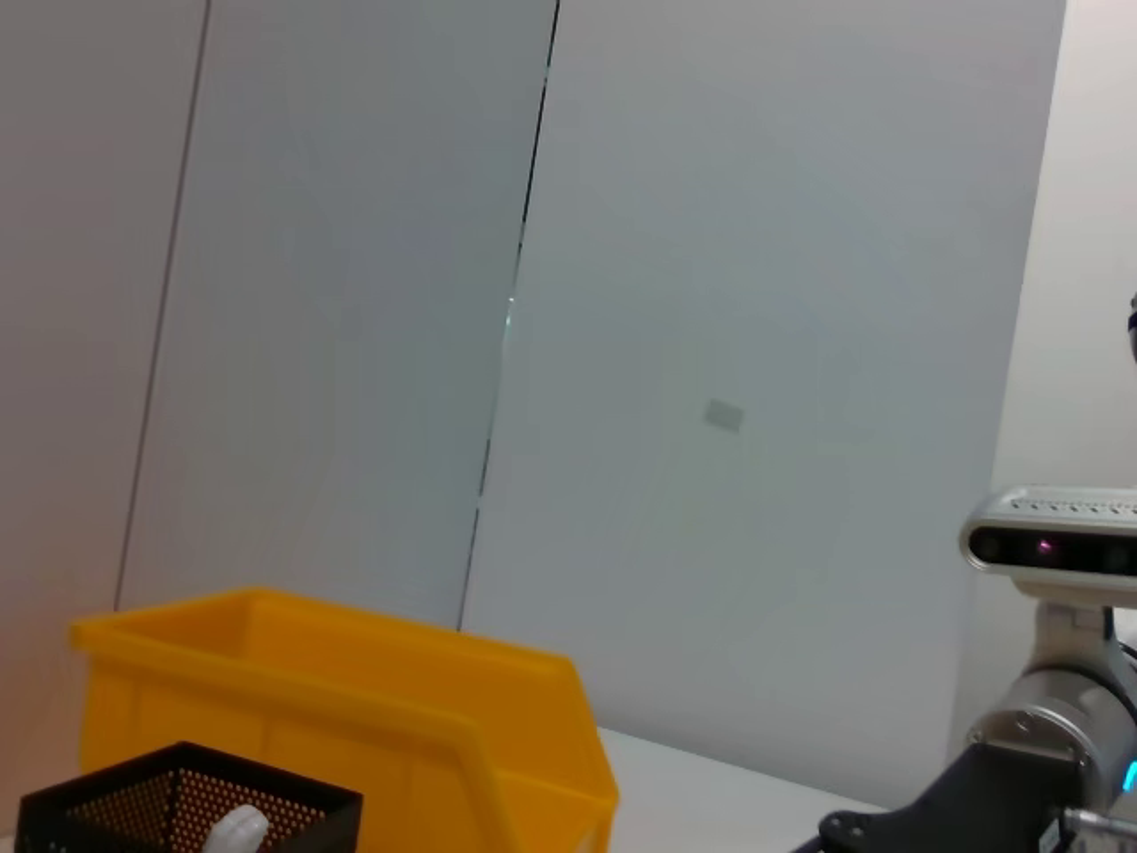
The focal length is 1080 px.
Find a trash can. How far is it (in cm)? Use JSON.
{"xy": [357, 713], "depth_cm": 41.8}
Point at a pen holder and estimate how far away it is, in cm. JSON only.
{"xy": [180, 809], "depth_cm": 36.6}
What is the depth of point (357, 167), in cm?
70.1
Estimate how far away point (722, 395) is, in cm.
87.1
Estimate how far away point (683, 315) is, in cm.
88.4
